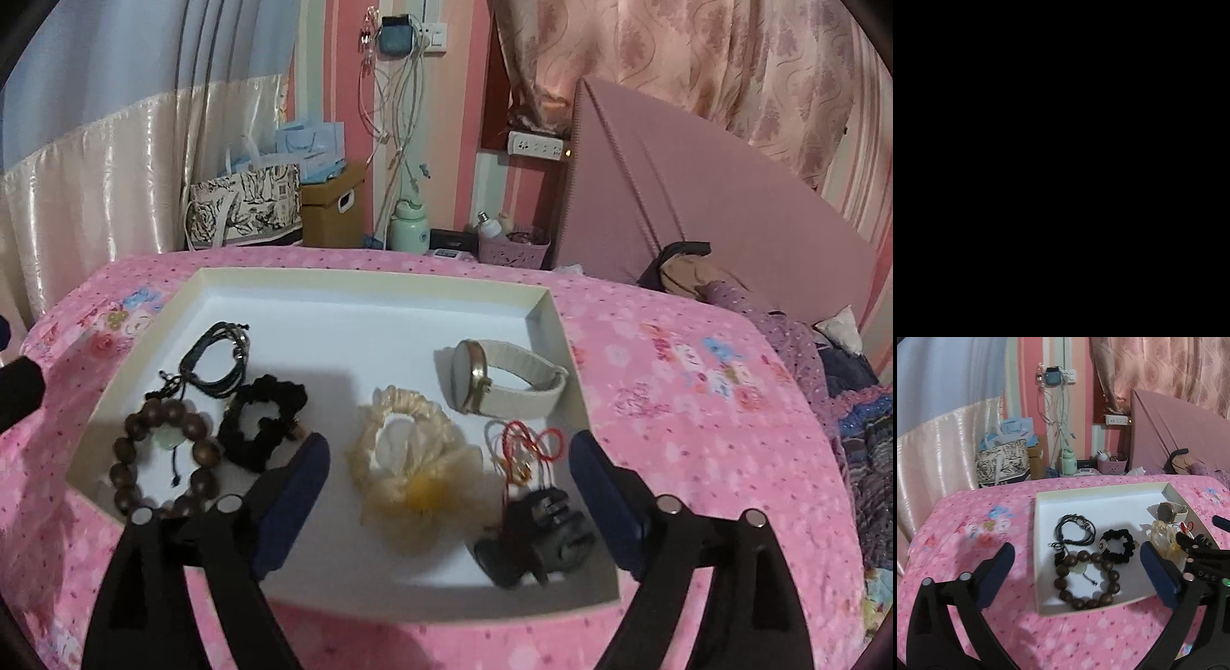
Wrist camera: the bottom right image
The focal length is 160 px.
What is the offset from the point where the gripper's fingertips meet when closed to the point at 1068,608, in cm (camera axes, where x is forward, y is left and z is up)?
(5.4, 0.6, -11.4)

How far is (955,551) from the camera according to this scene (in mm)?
250

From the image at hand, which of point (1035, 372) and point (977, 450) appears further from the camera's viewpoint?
point (1035, 372)

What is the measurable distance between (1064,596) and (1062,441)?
3.114ft

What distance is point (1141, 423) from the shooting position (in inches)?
30.99

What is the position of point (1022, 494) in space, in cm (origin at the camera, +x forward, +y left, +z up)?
(37.5, 10.0, 2.0)

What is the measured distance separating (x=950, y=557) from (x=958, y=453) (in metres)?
0.329

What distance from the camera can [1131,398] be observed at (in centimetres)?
74.2

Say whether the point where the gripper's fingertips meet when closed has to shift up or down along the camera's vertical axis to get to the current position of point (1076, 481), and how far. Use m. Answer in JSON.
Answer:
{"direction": "up", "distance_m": 0.090}

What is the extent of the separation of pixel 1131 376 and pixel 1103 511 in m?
0.929

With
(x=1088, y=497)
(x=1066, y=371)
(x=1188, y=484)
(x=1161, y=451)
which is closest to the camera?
(x=1088, y=497)

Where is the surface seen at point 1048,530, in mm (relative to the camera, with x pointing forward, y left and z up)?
(296, 28, -51)

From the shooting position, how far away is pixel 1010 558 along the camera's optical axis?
105 mm

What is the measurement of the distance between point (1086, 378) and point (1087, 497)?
815 millimetres

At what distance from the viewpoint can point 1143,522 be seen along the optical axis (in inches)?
11.65

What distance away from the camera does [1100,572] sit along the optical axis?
225mm

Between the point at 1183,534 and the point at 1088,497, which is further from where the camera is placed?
the point at 1088,497

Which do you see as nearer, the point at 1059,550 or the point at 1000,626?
the point at 1000,626

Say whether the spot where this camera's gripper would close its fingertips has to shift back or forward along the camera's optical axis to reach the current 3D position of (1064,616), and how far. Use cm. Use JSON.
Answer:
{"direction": "forward", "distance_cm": 4.7}

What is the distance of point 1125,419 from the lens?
0.846m

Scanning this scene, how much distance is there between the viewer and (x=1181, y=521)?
0.266 metres

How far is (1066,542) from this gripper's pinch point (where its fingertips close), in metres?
0.143

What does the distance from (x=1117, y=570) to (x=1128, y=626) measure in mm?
95

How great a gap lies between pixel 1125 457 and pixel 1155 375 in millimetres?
650

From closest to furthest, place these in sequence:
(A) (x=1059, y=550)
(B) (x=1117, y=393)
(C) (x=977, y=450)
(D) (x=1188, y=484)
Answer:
(A) (x=1059, y=550) < (D) (x=1188, y=484) < (C) (x=977, y=450) < (B) (x=1117, y=393)

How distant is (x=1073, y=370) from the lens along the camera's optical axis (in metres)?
0.671

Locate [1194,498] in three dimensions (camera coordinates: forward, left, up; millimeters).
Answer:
(326, -359, 12)
